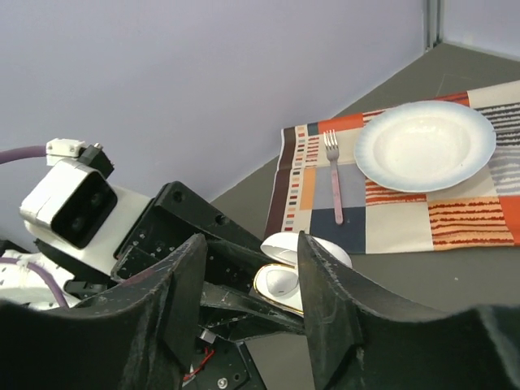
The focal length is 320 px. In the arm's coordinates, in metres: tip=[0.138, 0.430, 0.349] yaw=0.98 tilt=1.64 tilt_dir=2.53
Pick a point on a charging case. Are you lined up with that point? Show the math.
Charging case: pixel (277, 284)
Where the gripper would land if it went straight down: (280, 284)
Offset right in the picture: about -0.001 m
Offset up in the picture: about 0.000 m
Picture right, in the arm's axes = (cos(yaw), sin(yaw)) = (cos(0.98), sin(0.98)) = (0.557, 0.830)
Picture up, in the arm's axes = (-sin(yaw), cos(yaw)) = (-0.830, 0.557)
Move = offset right * picture right + offset up * picture up = -0.001 * (0.557, 0.830) + 0.000 * (-0.830, 0.557) = (-0.001, -0.001) m
Goal = tip + move = (0.138, 0.430) + (-0.001, -0.001) = (0.137, 0.429) m
Distance to move = sqrt((-0.001)^2 + (-0.001)^2) = 0.001 m
Lined up (within 0.02 m)? 0.001 < 0.02, so yes
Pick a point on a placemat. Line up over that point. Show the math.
Placemat: pixel (475, 213)
Where the gripper would land if it went straight down: (280, 284)
Offset right in the picture: about 0.216 m
Offset up in the picture: about 0.205 m
Picture right, in the arm's axes = (cos(yaw), sin(yaw)) = (cos(0.98), sin(0.98)) = (0.557, 0.830)
Picture up, in the arm's axes = (-sin(yaw), cos(yaw)) = (-0.830, 0.557)
Move = offset right * picture right + offset up * picture up = 0.216 * (0.557, 0.830) + 0.205 * (-0.830, 0.557) = (-0.050, 0.293) m
Goal = tip + move = (0.138, 0.430) + (-0.050, 0.293) = (0.088, 0.723) m
Distance to move = sqrt((-0.050)^2 + 0.293^2) = 0.297 m
Lined up already (within 0.02 m)? 0.297 >= 0.02, so no
